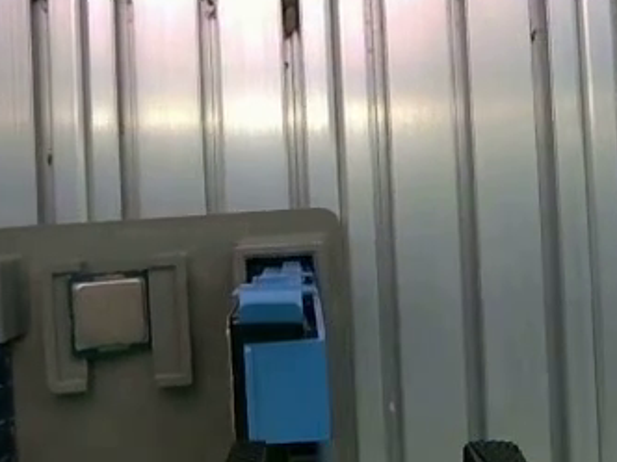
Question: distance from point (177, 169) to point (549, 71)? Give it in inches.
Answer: approximately 7.3 inches

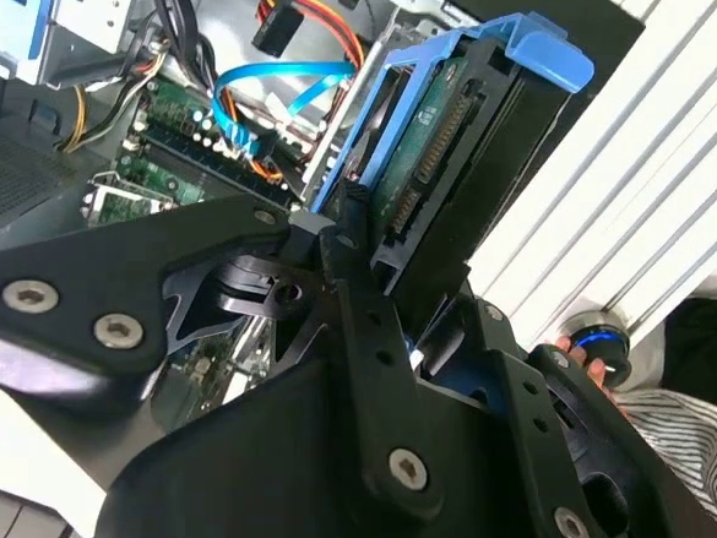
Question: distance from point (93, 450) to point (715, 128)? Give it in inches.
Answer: approximately 19.7 inches

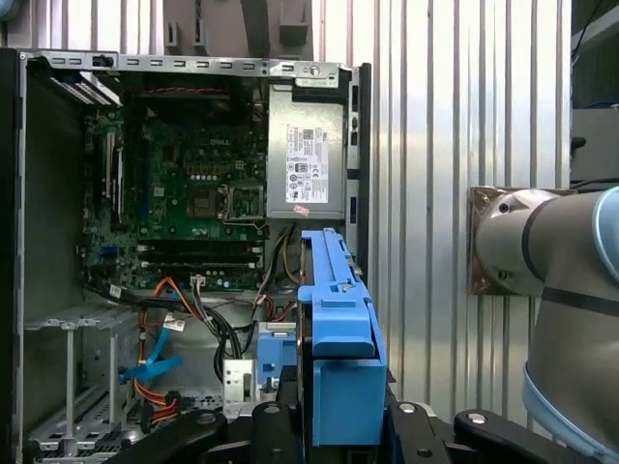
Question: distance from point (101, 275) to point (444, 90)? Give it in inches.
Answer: approximately 21.6 inches

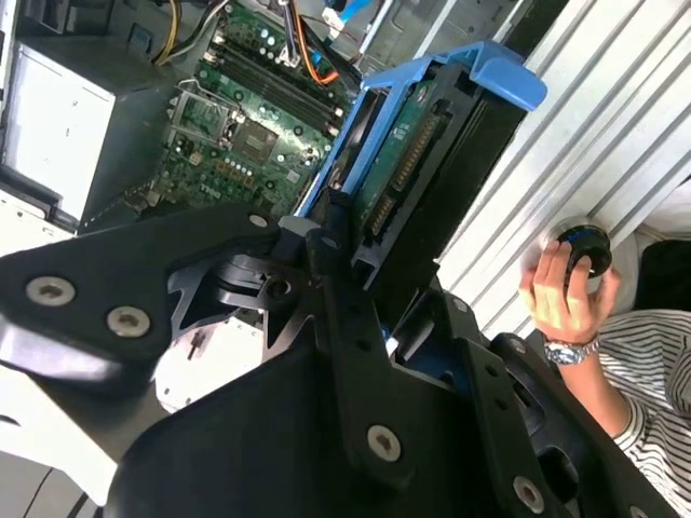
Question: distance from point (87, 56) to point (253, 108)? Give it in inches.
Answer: approximately 6.4 inches

